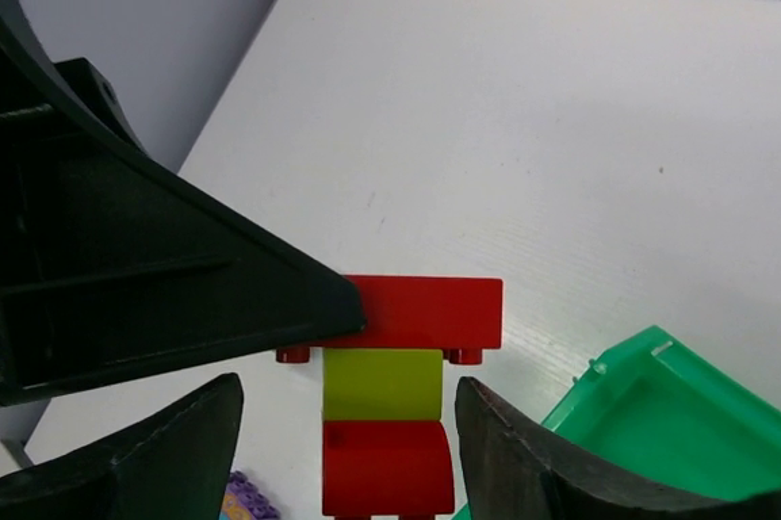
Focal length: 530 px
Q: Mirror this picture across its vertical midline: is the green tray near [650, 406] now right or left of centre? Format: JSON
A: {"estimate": "left"}
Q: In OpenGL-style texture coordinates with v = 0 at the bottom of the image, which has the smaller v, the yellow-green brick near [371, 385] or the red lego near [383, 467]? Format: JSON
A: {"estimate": "the red lego"}
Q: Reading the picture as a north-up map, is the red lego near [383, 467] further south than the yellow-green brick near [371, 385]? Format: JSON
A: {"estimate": "yes"}
